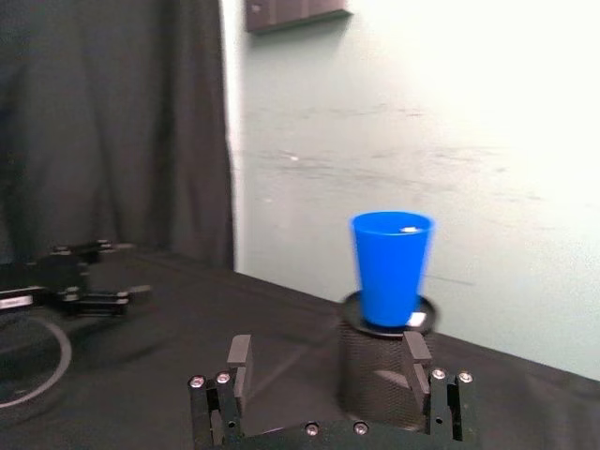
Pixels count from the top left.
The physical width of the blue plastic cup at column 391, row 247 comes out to 48 mm.
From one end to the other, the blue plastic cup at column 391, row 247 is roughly 96 mm.
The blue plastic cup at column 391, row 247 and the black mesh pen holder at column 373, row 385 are 121 mm apart.
